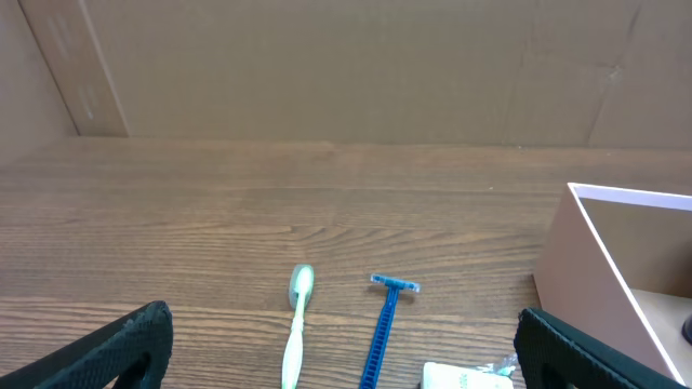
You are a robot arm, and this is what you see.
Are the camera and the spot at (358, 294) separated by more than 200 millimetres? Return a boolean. True
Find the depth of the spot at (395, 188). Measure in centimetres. Around 47.9 centimetres
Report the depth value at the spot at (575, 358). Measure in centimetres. Around 7.1 centimetres
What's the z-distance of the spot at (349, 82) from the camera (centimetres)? Around 56.0 centimetres
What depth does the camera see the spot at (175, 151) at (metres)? Around 0.582 metres
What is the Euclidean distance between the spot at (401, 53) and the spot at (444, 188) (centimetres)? Around 22.0 centimetres
